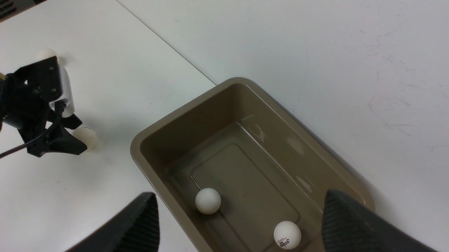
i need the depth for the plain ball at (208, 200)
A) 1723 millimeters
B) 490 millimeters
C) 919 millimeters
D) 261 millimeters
B) 490 millimeters
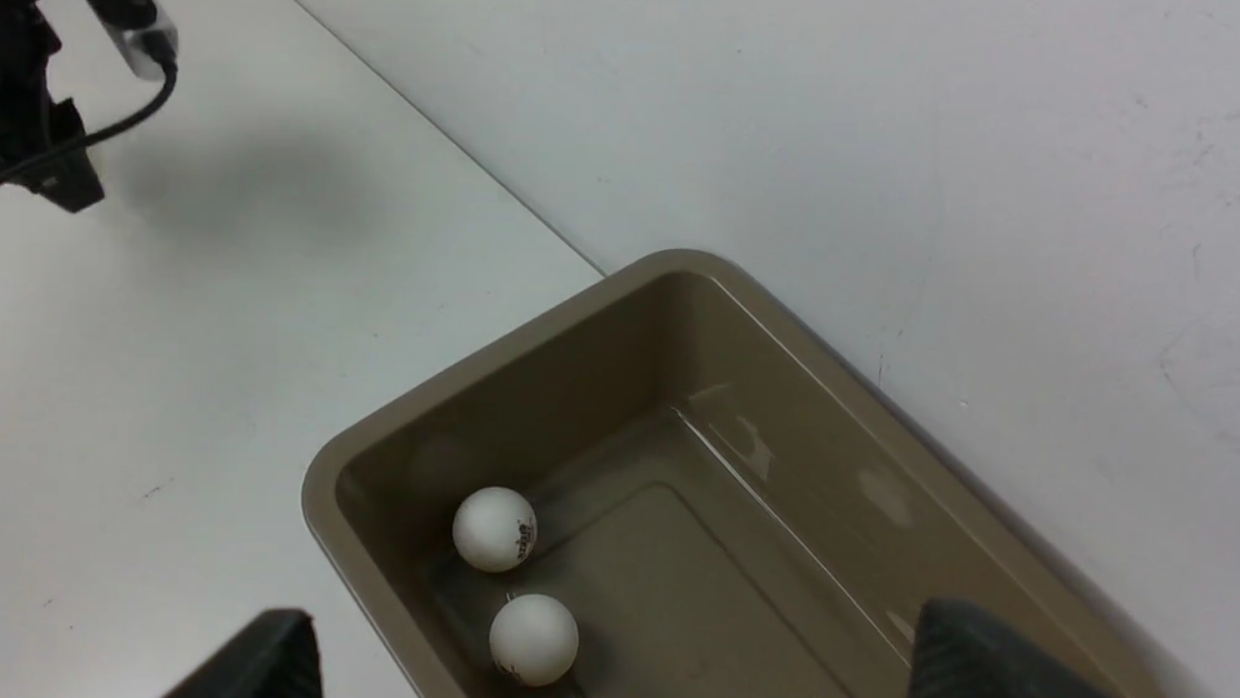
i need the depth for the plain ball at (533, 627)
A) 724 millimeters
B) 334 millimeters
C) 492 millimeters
C) 492 millimeters
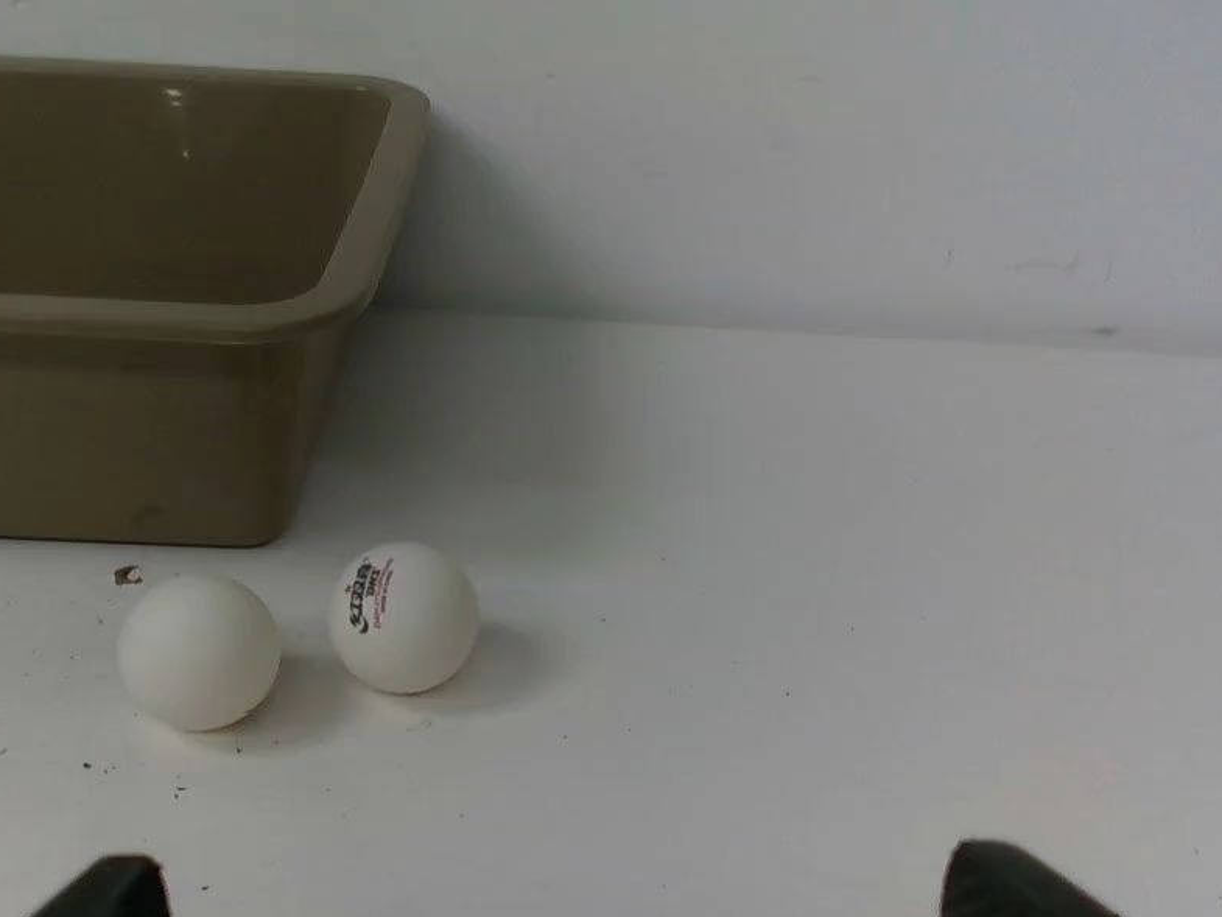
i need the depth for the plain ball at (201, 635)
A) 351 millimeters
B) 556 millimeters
A) 351 millimeters
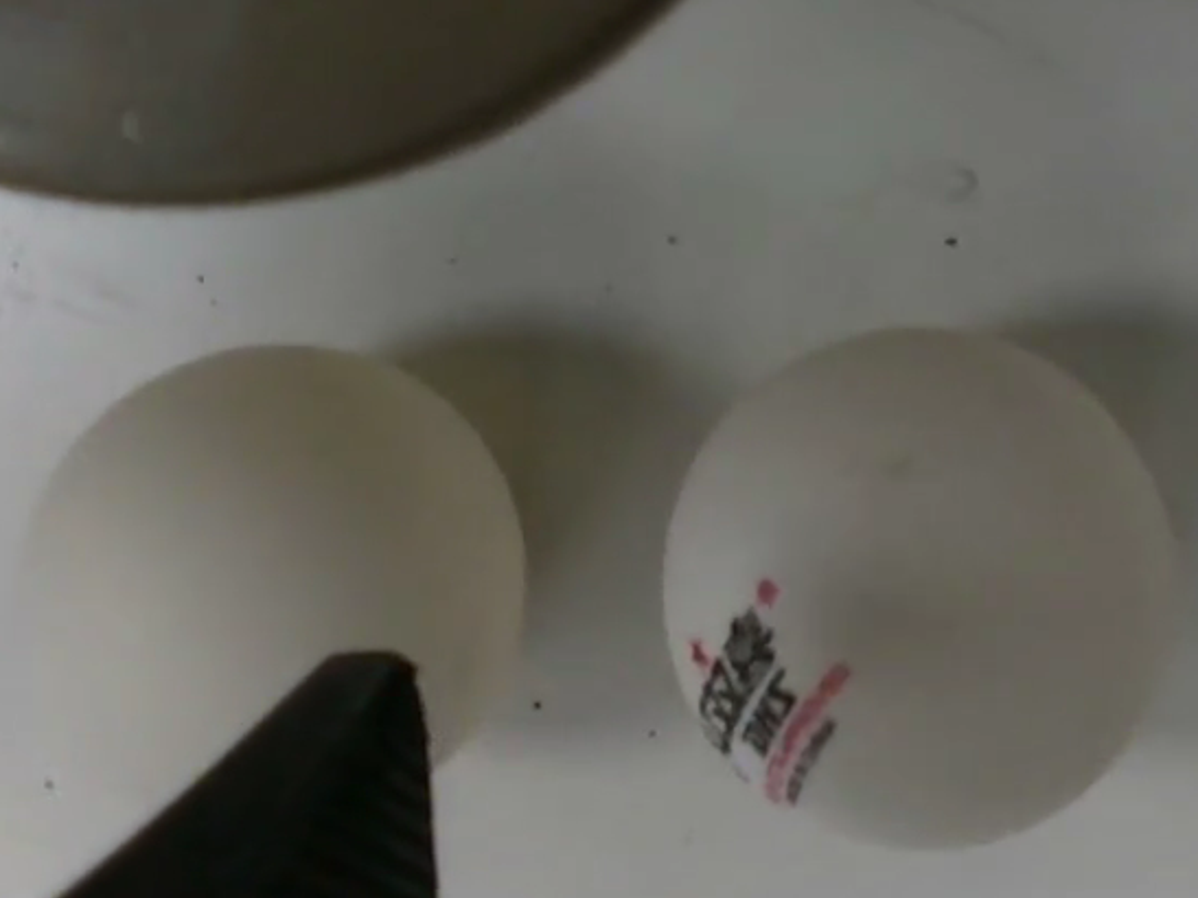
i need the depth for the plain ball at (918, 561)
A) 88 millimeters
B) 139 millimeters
B) 139 millimeters
